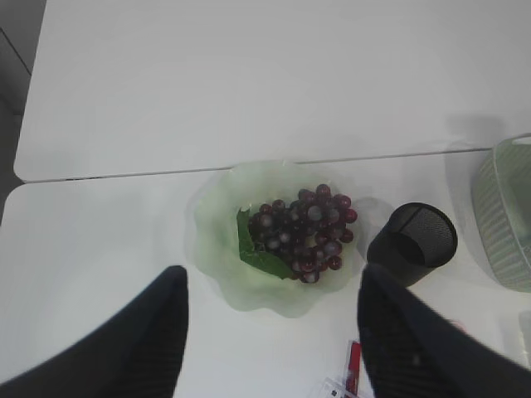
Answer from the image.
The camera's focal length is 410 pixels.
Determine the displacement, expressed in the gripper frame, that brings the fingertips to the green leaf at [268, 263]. 2 millimetres to the left; 211 millimetres down; 354 millimetres forward
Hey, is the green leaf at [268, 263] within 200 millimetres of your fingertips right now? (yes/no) no
